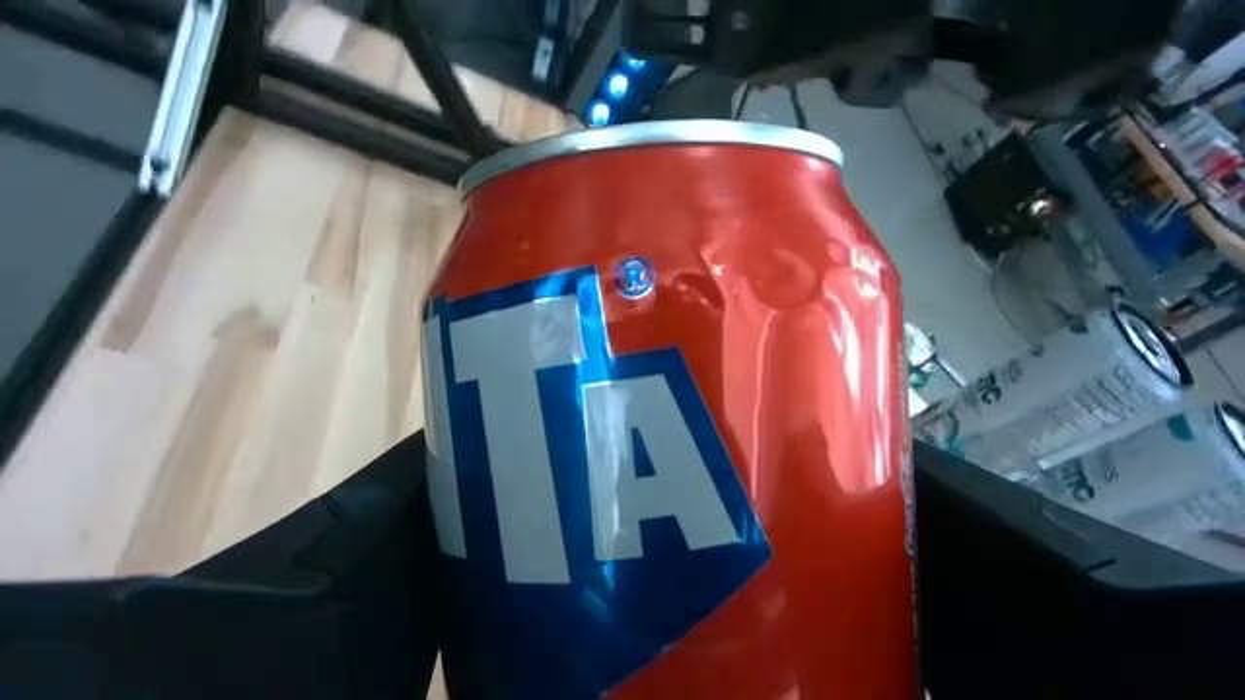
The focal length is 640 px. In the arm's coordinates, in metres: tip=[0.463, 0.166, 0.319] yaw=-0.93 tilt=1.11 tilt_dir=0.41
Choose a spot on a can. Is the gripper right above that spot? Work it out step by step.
Can: pixel (664, 314)
Going straight down, the gripper lands at: (680, 450)
Gap right in the picture ≈ -0.025 m
Gap up in the picture ≈ -0.011 m (as if seen from straight overhead; perspective puts the point's pixel above the landing spot)
Picture right, in the arm's axes = (cos(yaw), sin(yaw)) = (cos(-0.93), sin(-0.93)) = (0.598, -0.802)
Picture up, in the arm's axes = (-sin(yaw), cos(yaw)) = (0.802, 0.598)
Move = gap right × picture right + gap up × picture up = -0.025 × (0.598, -0.802) + (-0.011) × (0.802, 0.598) = (-0.024, 0.013) m
Target = tip + move = (0.463, 0.166) + (-0.024, 0.013) = (0.439, 0.179) m
Length of the move = √((-0.024)² + 0.013²) = 0.027 m
Lined up (within 0.02 m)? 0.027 ≥ 0.02, so no
